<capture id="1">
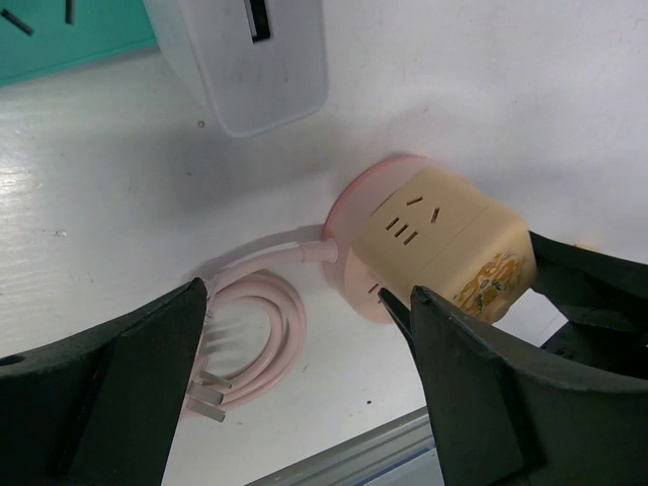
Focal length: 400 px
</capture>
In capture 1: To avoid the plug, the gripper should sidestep left.
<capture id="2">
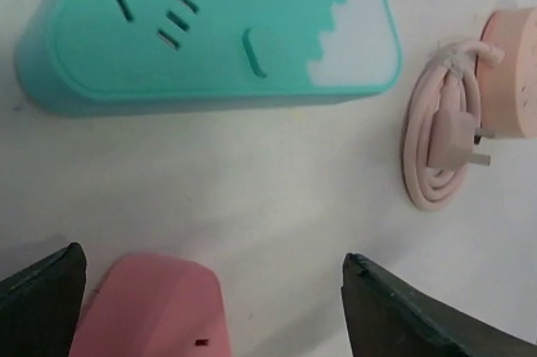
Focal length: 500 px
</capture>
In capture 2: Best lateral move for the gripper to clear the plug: left.
